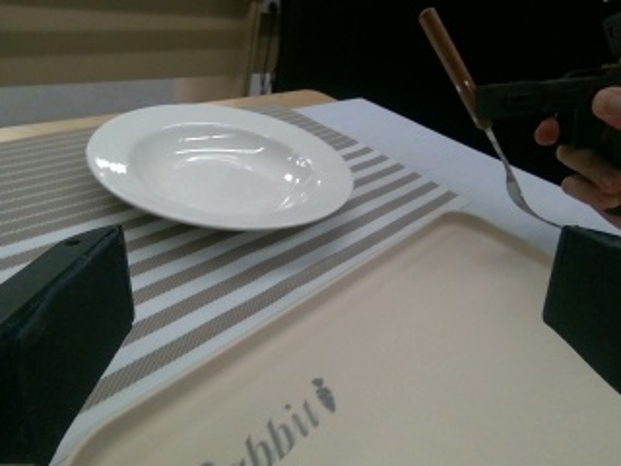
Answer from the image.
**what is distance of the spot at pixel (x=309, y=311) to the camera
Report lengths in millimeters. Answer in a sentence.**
From the lens, the spot at pixel (x=309, y=311) is about 262mm away.

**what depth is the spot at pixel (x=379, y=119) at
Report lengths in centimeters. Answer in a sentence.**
Seen from the camera, the spot at pixel (x=379, y=119) lies at a depth of 62.7cm.

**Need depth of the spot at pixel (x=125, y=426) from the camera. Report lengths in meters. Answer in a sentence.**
Measured from the camera, the spot at pixel (x=125, y=426) is 0.176m away.

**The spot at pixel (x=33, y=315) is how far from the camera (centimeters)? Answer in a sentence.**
Along the camera's viewing axis, the spot at pixel (x=33, y=315) is 5.9cm out.

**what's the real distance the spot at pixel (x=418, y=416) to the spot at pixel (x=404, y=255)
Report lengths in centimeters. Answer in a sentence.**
The straight-line distance between the spot at pixel (x=418, y=416) and the spot at pixel (x=404, y=255) is 14.3cm.

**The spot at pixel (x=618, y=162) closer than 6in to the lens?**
no

